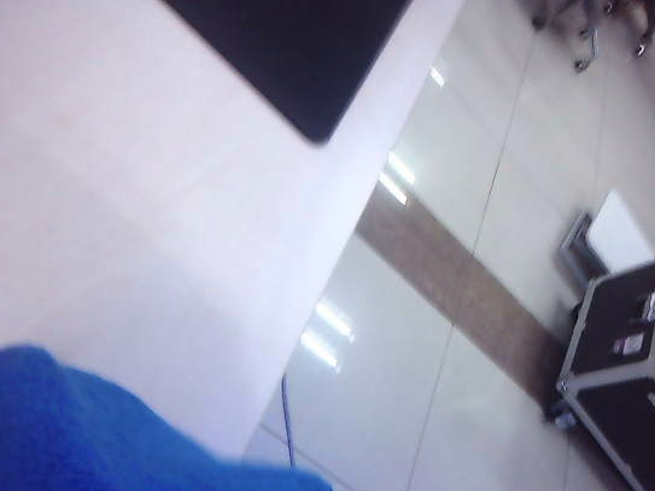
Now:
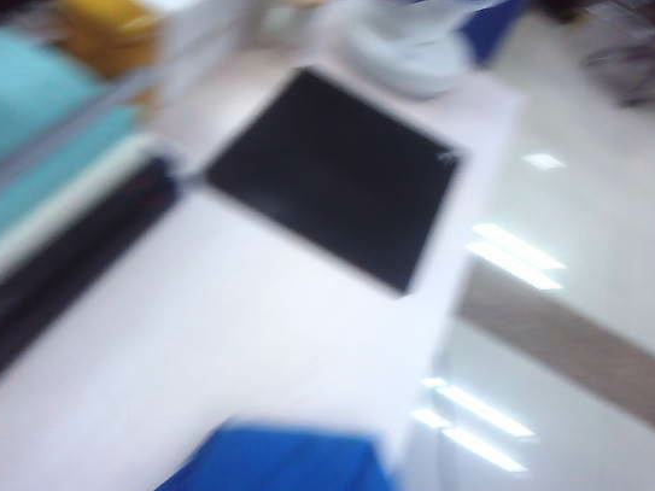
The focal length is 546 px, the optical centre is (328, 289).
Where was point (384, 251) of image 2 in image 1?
[301, 69]
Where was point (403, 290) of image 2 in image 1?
[315, 139]
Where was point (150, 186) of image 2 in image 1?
out of view
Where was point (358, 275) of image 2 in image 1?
[256, 94]
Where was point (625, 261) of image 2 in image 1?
[500, 187]
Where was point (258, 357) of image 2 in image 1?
[44, 186]
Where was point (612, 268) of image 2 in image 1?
[487, 192]
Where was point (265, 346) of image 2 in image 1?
[63, 169]
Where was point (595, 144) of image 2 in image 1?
[503, 59]
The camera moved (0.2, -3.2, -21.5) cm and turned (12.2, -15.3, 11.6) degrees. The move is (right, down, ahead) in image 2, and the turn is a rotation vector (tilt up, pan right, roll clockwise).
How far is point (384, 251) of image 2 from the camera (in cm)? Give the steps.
In image 1: (301, 69)
Lens distortion: small
With the camera's turn undone = (301, 69) rotated by (-12.2, 15.3, -11.6) degrees = (415, 188)
Disparity in y = 188 - 251 = -63 px
Pixels from centre = 188 - 289 = -101 px
Depth = (focal length * move down - pixels from centre * move ahead) / disparity = (546 * (-3.2) - (-101) * (-21.5)) / (-63) = (-1747.2 - 2171.5) / (-63) = -3918.7 / (-63) = 62.2 cm
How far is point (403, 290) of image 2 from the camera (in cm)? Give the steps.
In image 1: (315, 139)
Lens distortion: small
With the camera's turn undone = (315, 139) rotated by (-12.2, 15.3, -11.6) degrees = (443, 247)
Disparity in y = 247 - 290 = -43 px
Pixels from centre = 247 - 289 = -42 px
Depth = (focal length * move down - pixels from centre * move ahead) / disparity = (546 * (-3.2) - (-42) * (-21.5)) / (-43) = (-1747.2 - 903) / (-43) = -2650.2 / (-43) = 61.6 cm
